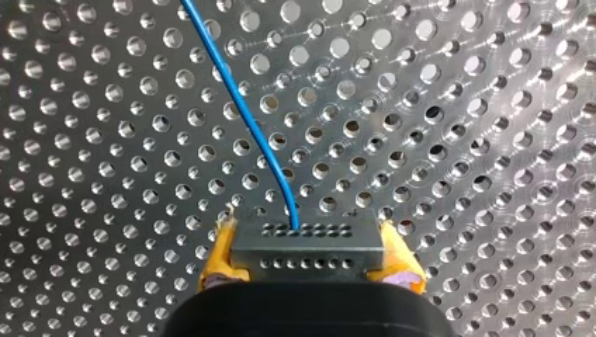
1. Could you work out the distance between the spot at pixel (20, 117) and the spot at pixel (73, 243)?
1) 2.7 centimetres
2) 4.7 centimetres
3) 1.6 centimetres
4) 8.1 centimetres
4) 8.1 centimetres
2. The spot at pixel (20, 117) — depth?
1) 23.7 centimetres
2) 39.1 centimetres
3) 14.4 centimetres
1) 23.7 centimetres
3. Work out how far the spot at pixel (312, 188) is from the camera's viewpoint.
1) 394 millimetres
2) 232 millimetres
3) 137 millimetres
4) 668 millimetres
2) 232 millimetres
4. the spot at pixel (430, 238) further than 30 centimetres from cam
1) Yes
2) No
2) No
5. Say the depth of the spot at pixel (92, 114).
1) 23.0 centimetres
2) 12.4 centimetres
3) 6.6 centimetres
1) 23.0 centimetres
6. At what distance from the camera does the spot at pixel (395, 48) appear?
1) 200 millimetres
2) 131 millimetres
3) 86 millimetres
1) 200 millimetres
